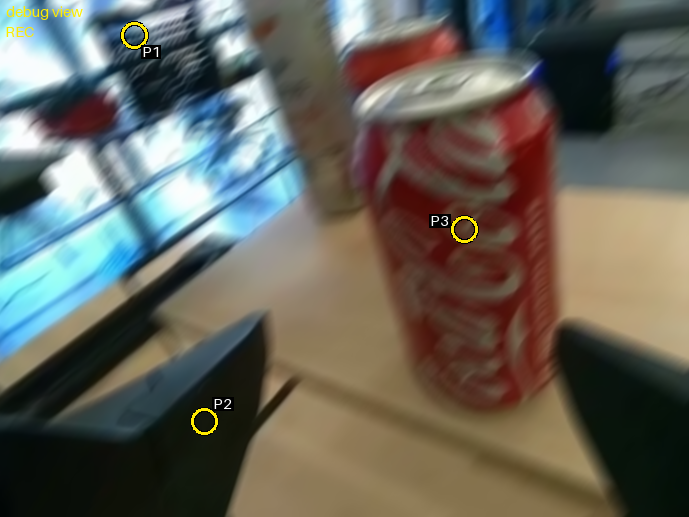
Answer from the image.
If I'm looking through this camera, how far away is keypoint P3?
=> ~13.5 centimeters
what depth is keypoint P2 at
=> ~7.5 centimeters
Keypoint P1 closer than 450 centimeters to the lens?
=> yep
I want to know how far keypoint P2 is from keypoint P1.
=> ~219.7 centimeters
